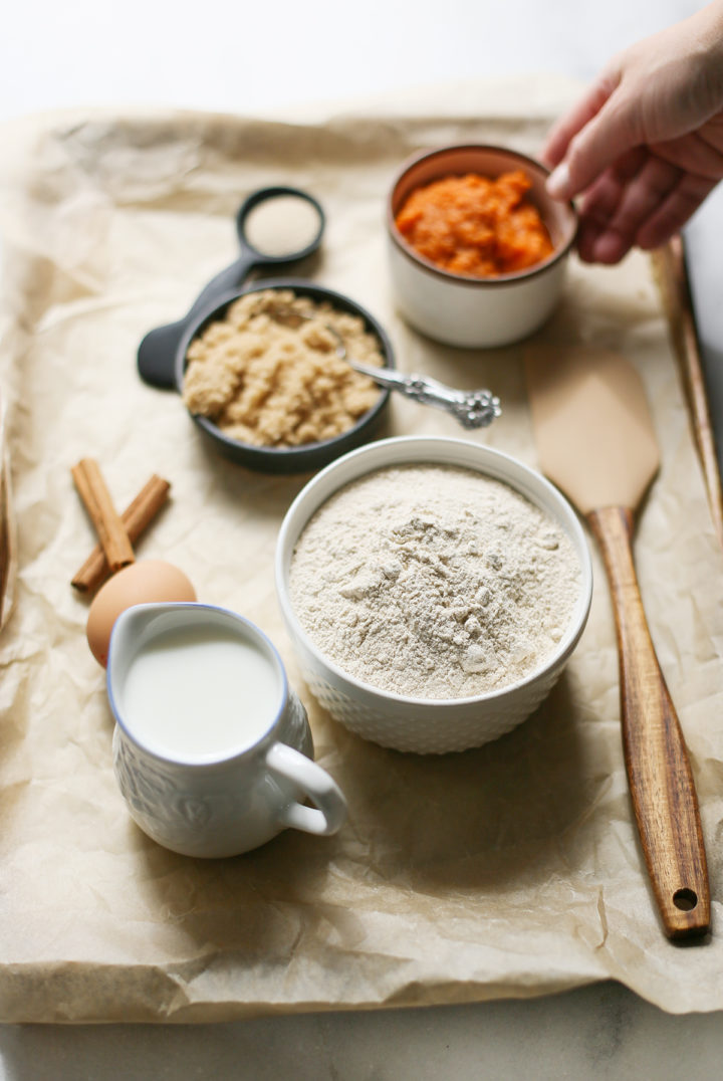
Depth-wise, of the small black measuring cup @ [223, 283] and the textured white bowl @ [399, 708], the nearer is the textured white bowl.
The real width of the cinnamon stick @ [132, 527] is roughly 1 cm.
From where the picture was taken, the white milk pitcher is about 47 cm away.
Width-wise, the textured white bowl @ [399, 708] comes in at 13 cm.
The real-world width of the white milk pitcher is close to 10 cm.
